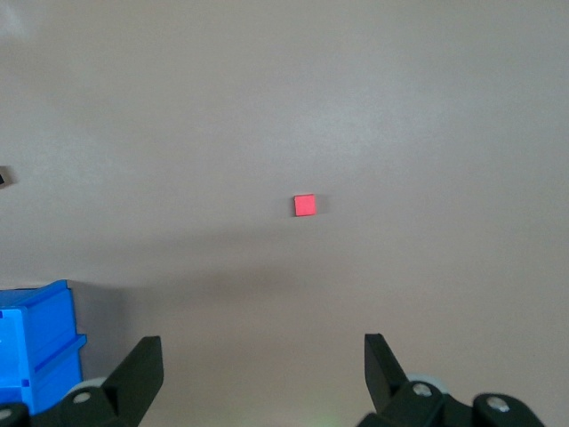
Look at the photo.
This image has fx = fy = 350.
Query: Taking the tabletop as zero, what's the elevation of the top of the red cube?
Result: about 35 mm
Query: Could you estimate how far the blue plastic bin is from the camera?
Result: about 584 mm
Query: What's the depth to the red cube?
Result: about 617 mm
